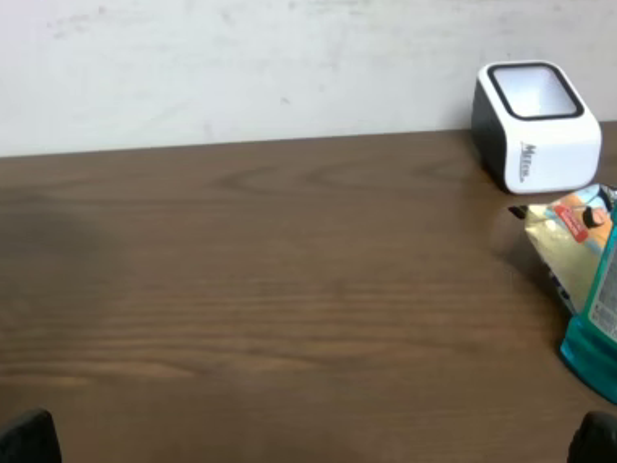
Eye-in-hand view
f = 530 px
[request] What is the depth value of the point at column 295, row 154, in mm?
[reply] 570 mm
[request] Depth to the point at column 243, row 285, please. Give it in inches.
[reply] 15.1 in
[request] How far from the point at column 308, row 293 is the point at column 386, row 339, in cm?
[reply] 6.8 cm
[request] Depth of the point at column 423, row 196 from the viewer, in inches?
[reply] 19.2 in
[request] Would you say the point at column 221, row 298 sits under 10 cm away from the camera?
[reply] no
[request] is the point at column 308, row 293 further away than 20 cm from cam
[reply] yes
